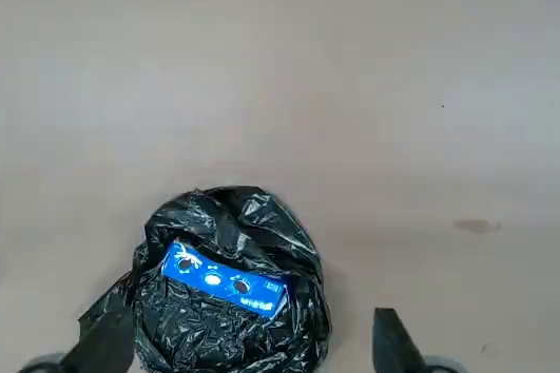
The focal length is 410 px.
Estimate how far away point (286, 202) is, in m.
0.637
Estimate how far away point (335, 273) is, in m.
0.649
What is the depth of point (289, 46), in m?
0.612
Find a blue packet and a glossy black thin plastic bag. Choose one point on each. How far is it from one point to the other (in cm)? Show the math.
Blue packet: at (259, 294), depth ~ 58.8 cm
Glossy black thin plastic bag: at (236, 368), depth ~ 65.1 cm
Gap across the image ~ 14.2 cm
Depth gap = 65.1 - 58.8 = 6.3 cm
Distance = sqrt(gap across the image**2 + depth gap**2) = sqrt(14.2**2 + 6.3**2) = 15.5 cm
